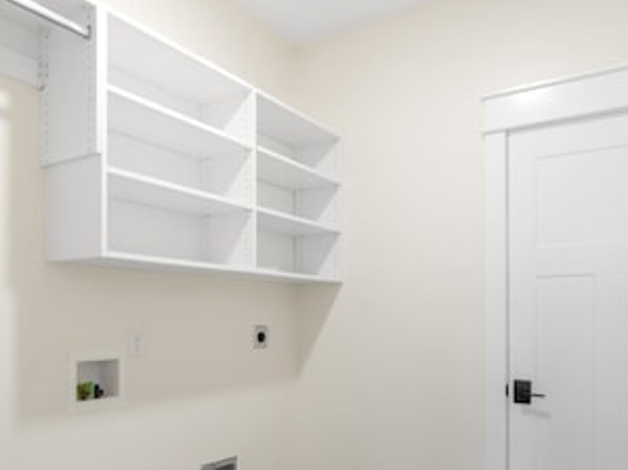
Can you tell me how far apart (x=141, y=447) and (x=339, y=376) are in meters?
1.23

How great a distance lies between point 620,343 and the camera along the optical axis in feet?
8.08

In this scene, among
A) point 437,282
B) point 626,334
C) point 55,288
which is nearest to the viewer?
point 55,288

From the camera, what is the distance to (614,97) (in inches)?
102

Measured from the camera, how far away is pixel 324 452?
3.13 metres

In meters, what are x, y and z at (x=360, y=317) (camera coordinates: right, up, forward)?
(0.25, -0.46, 3.12)

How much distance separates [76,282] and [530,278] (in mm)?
1961

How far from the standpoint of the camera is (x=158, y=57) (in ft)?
7.61

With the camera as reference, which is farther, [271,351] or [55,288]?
[271,351]

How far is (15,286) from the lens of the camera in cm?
191

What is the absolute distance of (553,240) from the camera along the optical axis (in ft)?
8.72

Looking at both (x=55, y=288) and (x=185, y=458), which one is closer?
(x=55, y=288)

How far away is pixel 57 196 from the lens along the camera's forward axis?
6.61 feet

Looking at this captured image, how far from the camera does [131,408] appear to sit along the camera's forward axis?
226 centimetres

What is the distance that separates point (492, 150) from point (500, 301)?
27.9 inches

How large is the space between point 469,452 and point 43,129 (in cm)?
232

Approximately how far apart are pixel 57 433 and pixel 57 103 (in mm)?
1169

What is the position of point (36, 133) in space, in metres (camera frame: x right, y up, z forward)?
(-0.98, 0.35, 2.05)

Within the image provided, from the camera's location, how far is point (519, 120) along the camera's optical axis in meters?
2.77

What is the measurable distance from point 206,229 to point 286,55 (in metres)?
1.32

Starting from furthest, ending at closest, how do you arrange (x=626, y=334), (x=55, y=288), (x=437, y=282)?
(x=437, y=282)
(x=626, y=334)
(x=55, y=288)

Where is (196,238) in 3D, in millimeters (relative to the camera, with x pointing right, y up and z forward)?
(-556, -27, 2689)

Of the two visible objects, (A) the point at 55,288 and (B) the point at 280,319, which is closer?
(A) the point at 55,288
